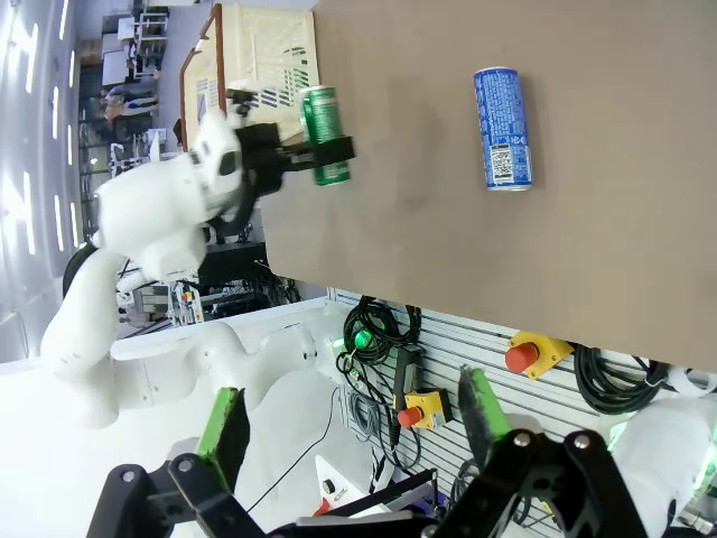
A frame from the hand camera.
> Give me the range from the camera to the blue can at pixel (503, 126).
38.8 centimetres
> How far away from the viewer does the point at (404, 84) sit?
55.7 centimetres
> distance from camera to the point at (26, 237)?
331.6 centimetres
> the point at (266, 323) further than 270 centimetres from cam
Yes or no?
no
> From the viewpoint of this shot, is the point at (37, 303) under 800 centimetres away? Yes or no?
yes
